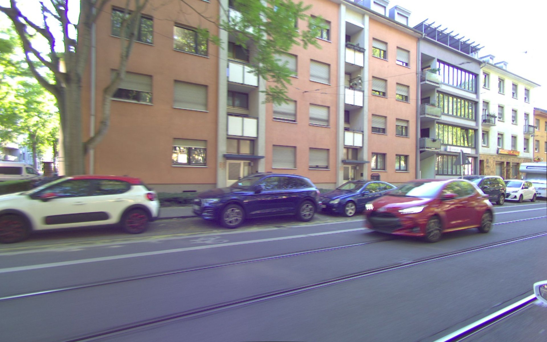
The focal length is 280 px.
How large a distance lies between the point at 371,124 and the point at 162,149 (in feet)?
51.9

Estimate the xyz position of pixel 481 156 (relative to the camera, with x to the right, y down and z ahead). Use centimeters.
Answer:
(2278, -178, 3097)

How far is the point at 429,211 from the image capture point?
668cm

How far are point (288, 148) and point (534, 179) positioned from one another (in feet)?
66.8

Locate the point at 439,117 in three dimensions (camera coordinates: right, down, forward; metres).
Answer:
(15.44, -5.03, 26.47)

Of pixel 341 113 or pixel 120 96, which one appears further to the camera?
pixel 341 113

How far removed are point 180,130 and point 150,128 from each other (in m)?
1.45

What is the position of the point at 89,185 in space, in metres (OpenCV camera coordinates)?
(-4.66, 0.29, 7.02)

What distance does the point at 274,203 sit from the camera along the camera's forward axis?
30.6 feet

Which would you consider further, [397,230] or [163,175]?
[163,175]

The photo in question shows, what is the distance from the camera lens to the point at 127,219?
7387 millimetres

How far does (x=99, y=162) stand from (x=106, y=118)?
9.05 ft

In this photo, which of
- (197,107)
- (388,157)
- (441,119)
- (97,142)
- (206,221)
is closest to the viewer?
(206,221)

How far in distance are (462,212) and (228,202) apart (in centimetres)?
653

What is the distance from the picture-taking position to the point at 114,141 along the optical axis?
13.6 metres

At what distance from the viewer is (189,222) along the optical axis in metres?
8.89

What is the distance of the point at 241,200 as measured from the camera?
28.4ft

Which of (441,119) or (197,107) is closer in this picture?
(197,107)

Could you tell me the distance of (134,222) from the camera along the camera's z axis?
7.48 m

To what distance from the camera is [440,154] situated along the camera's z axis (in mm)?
27070

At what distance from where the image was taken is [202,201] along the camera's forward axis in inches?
332

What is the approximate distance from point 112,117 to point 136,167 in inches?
95.6

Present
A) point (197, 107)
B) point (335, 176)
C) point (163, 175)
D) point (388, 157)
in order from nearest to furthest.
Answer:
point (163, 175) → point (197, 107) → point (335, 176) → point (388, 157)
